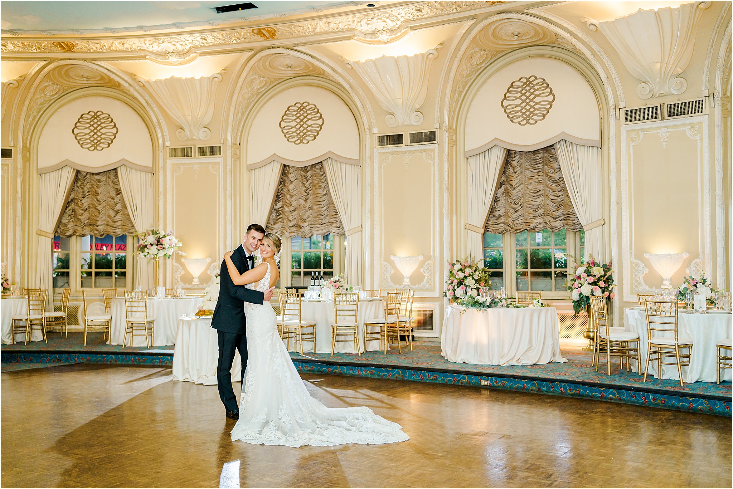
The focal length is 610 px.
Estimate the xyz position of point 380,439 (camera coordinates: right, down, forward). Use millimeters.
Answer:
(103, 1453, 4543)

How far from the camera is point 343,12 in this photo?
9367mm

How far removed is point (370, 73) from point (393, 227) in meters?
2.66

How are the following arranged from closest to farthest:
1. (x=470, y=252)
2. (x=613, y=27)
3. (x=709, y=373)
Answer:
(x=709, y=373)
(x=613, y=27)
(x=470, y=252)

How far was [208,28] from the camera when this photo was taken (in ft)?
32.8

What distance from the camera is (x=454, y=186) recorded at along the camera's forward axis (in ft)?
34.8

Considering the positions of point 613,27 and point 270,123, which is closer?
point 613,27

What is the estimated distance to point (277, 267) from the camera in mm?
5254

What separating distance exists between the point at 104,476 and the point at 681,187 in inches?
330

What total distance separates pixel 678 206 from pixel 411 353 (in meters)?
4.47

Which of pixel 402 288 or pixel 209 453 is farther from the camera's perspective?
pixel 402 288

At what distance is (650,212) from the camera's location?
29.8ft

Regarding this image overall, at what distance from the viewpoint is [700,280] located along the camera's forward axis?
7281 millimetres

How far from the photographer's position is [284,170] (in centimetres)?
1180

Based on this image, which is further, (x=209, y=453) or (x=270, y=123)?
(x=270, y=123)

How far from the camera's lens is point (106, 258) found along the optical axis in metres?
12.4

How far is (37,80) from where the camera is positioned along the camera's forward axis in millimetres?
11477

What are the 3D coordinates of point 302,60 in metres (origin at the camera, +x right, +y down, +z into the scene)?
(-1.14, -3.25, 10.77)

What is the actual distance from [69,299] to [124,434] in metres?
7.93

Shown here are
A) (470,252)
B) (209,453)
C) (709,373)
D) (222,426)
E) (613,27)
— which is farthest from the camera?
(470,252)

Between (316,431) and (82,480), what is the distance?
1.66m

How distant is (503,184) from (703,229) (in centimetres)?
318

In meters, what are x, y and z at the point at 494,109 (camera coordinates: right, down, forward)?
(2.21, -2.33, 10.52)
